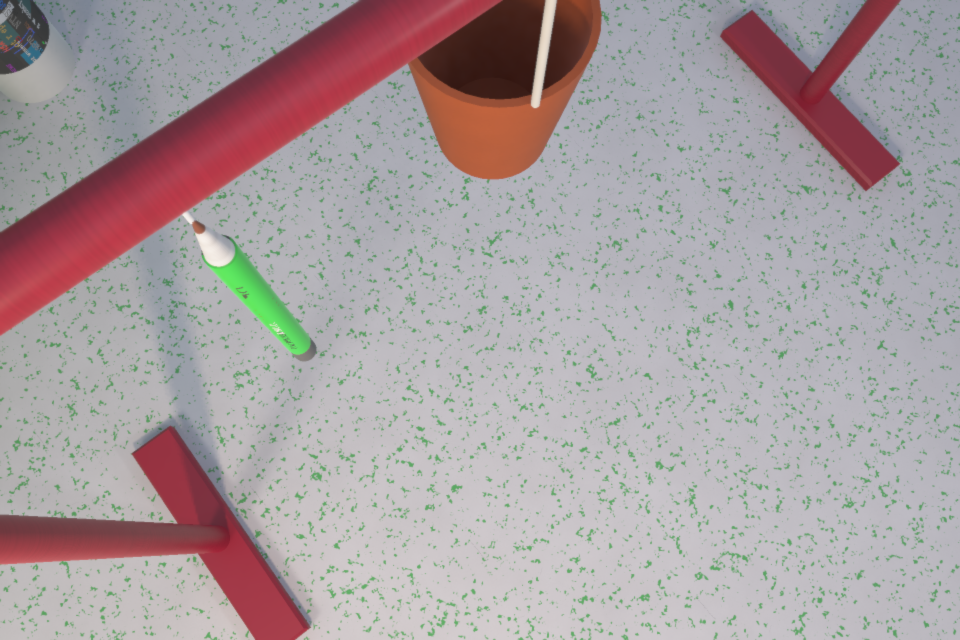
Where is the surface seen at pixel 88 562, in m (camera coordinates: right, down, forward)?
(-0.252, 0.156, 0.544)

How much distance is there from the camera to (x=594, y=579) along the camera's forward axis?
0.546 m

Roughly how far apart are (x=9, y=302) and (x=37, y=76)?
0.518m

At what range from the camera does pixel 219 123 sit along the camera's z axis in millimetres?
172

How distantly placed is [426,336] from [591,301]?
0.118 meters

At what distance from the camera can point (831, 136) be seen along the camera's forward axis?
61.4 centimetres

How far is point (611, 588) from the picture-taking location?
545 millimetres

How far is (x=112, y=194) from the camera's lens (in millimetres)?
167

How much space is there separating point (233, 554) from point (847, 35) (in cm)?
51.5

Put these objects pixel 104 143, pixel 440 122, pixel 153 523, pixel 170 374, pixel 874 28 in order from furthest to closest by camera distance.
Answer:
pixel 104 143 > pixel 170 374 > pixel 874 28 > pixel 153 523 > pixel 440 122

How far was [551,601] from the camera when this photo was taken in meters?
0.542

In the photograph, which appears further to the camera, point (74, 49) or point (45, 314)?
point (74, 49)

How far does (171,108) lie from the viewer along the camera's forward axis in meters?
0.626

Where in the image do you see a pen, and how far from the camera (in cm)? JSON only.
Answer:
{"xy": [253, 290], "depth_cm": 24.2}

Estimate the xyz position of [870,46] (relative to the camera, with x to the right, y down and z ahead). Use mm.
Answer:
(299, -209, 647)

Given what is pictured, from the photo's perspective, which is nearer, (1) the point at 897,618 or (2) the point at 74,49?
(1) the point at 897,618

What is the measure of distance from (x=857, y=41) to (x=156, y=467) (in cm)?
52.9

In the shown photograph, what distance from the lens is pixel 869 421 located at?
1.883 feet
